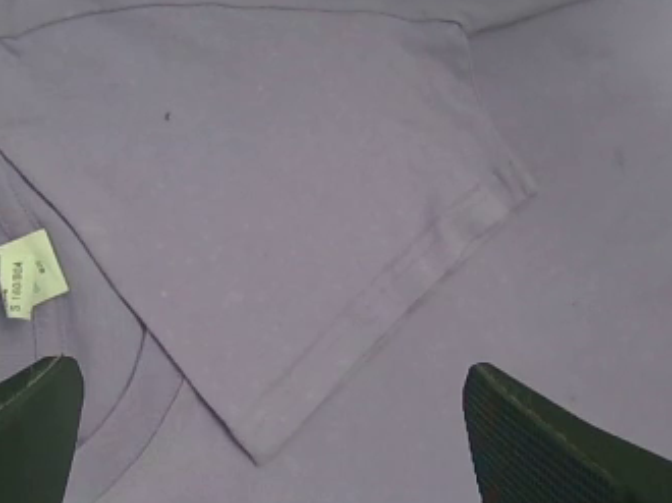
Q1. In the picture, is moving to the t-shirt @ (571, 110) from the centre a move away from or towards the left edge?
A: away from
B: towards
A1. A

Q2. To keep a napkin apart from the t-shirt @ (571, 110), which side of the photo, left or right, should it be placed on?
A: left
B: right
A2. A

